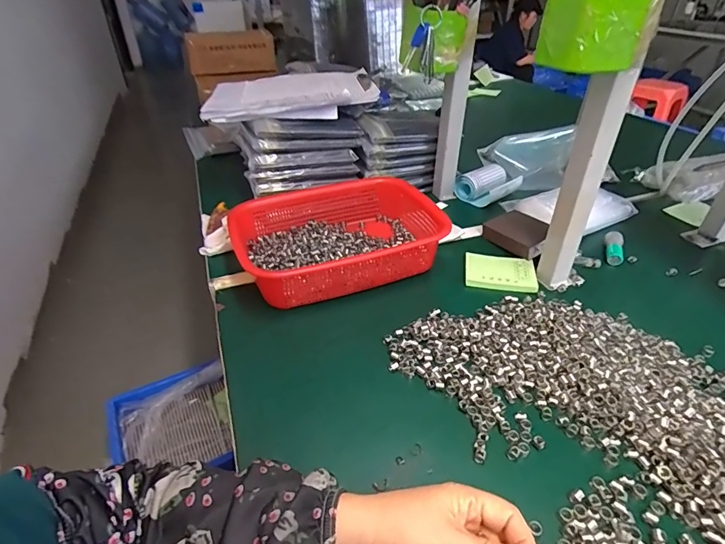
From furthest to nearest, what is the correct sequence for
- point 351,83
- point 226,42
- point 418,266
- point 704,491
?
point 226,42 → point 351,83 → point 418,266 → point 704,491

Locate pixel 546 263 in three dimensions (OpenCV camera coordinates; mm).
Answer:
(256, -12, 584)

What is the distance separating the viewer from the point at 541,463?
1.242ft

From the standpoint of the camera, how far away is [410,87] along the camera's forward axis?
173.4cm

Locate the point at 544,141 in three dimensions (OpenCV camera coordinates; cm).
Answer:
(36.8, -26.3, 84.7)

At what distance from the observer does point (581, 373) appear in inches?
17.00

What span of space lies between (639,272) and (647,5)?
38.3 centimetres

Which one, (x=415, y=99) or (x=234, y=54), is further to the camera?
(x=415, y=99)

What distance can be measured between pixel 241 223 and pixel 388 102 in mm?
432

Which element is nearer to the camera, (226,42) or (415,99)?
(226,42)

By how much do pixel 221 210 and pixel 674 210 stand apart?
2.677 ft

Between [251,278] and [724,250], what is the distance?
0.756m

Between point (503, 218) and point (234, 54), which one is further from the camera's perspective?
point (234, 54)

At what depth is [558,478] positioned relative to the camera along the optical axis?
36.6 cm

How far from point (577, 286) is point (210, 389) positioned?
0.970 meters

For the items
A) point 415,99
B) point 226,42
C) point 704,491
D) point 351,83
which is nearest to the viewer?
point 704,491

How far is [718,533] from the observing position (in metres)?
0.325

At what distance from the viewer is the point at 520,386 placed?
43.8cm

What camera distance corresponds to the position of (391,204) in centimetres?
73.1

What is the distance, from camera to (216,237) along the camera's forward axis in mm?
682

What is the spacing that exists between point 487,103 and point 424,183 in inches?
46.13

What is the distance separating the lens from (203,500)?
0.296m

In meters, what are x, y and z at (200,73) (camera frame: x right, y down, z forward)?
(-0.556, -0.683, 1.445)
